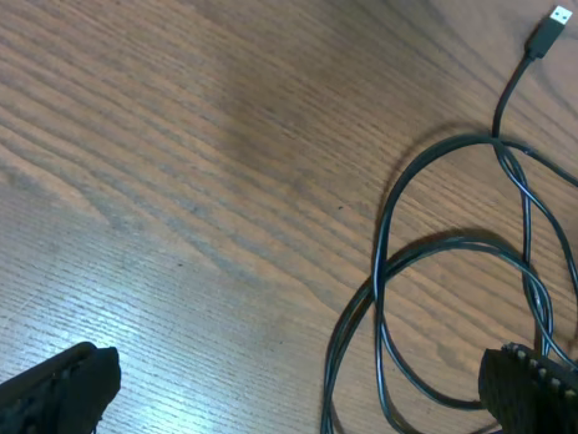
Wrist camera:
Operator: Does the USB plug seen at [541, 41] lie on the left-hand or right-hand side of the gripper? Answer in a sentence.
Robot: To reach the USB plug seen at [541, 41], the hand has to go right.
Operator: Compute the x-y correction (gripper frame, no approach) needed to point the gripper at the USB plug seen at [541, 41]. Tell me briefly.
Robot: Go 0.18 m right and 0.06 m up.
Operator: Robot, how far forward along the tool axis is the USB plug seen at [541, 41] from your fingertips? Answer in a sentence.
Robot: Counting only the direction the gripper points, the USB plug seen at [541, 41] is ahead of the jaw tips by 0.25 m.
